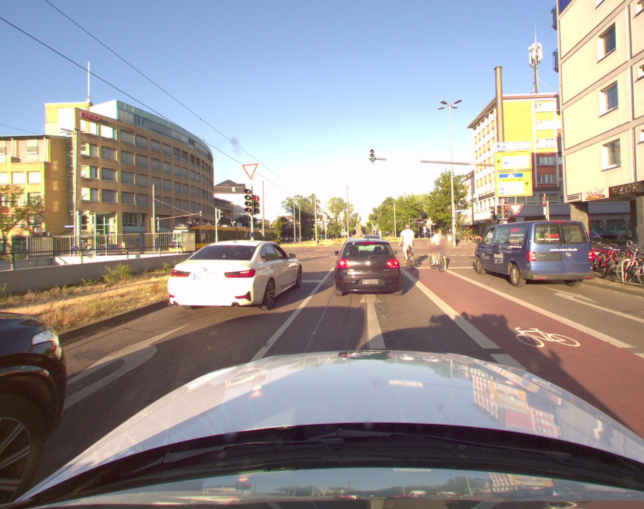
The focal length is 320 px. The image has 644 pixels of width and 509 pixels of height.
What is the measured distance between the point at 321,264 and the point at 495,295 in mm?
9886

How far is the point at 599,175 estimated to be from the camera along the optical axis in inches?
575

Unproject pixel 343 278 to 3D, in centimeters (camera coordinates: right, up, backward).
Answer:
(56, -54, -743)

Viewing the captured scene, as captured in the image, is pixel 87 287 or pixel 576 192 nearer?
pixel 87 287

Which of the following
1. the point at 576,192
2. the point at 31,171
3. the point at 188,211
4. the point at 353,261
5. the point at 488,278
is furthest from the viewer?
the point at 188,211

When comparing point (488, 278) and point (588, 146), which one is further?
point (588, 146)

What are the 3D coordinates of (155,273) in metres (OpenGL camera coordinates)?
(-6.42, -0.67, -13.47)

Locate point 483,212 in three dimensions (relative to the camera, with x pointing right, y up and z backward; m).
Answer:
(29.40, 7.46, -53.65)

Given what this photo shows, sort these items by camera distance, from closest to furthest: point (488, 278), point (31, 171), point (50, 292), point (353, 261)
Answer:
point (353, 261) < point (50, 292) < point (488, 278) < point (31, 171)

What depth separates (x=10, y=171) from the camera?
192 ft

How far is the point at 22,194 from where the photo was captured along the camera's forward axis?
5409 centimetres

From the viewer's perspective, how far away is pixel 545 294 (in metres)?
7.49

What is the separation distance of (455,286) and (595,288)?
386cm

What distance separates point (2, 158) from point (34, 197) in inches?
494

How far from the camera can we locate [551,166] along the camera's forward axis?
43944 millimetres

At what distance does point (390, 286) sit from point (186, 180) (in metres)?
73.2

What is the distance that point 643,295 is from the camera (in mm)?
6834

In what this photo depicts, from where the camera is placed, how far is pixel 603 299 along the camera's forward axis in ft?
22.0

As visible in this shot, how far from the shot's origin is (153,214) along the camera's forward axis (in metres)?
58.2

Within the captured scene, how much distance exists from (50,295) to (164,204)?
62363mm

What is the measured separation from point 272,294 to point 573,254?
25.7ft

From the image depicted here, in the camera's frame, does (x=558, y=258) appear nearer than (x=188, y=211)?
Yes

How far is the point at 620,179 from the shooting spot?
13250 millimetres
